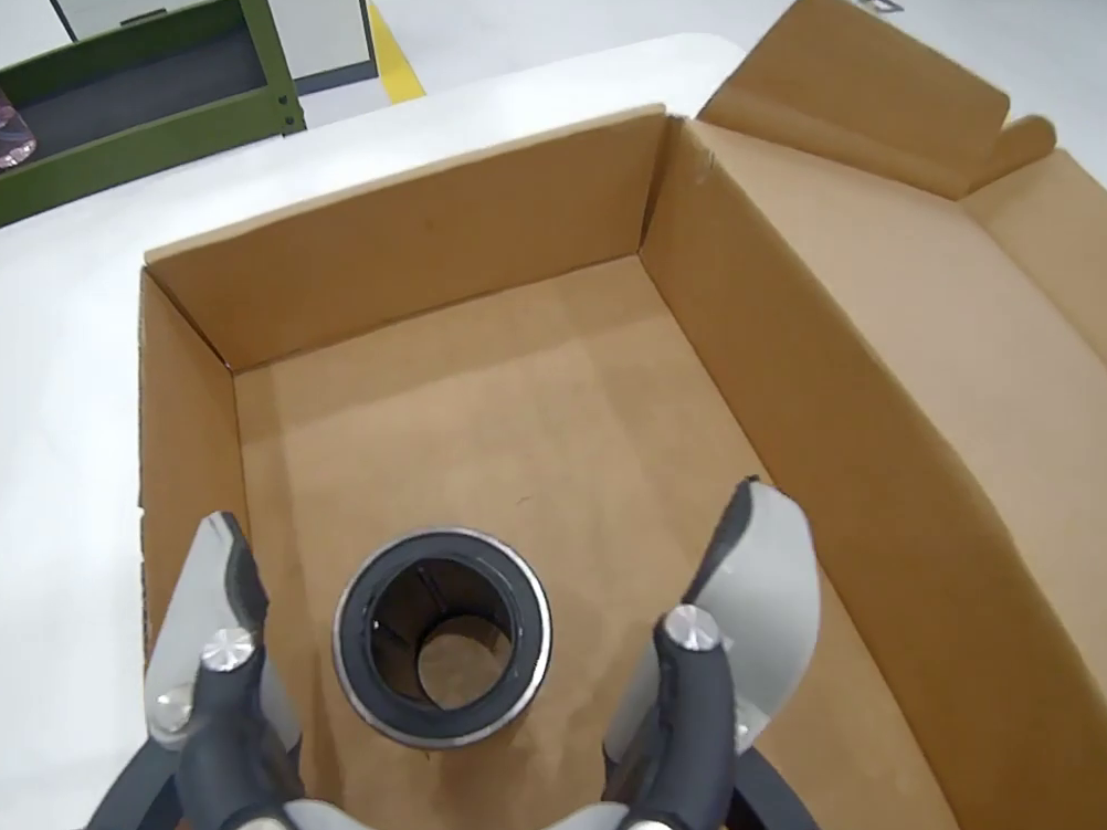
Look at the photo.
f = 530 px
Not the length, the width: how wide is the black bushing? A rough figure will do.
Answer:
around 2 in
Camera distance of the black bushing? A rough figure will do.
Answer:
around 5 in
